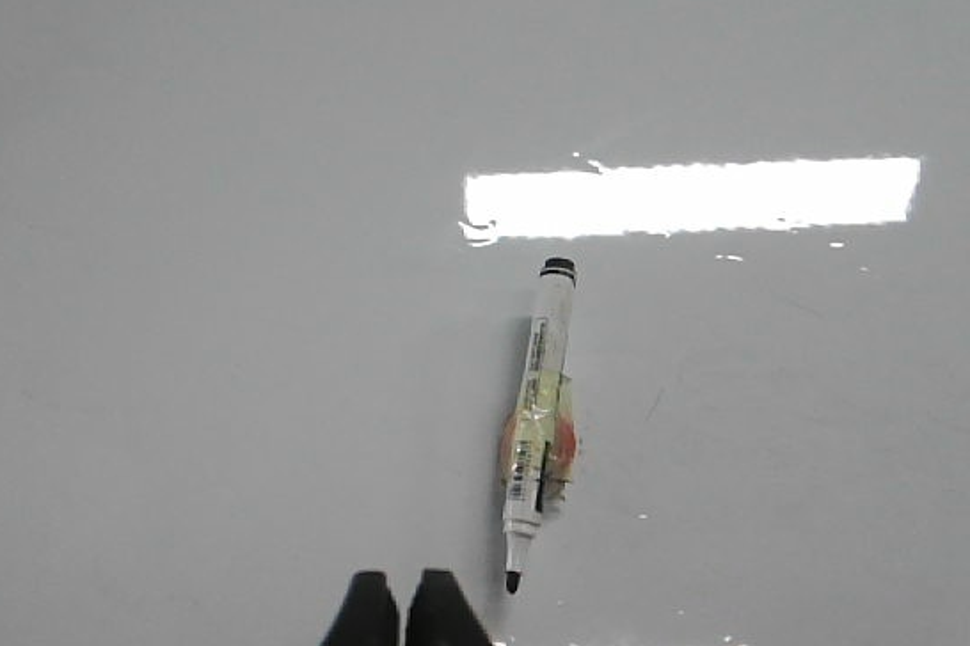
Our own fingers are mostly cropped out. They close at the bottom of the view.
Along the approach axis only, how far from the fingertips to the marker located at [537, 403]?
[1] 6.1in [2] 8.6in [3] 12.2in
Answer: 2
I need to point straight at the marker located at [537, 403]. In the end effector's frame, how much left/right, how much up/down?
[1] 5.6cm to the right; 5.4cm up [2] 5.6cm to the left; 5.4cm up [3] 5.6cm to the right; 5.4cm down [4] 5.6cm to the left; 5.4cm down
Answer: 3
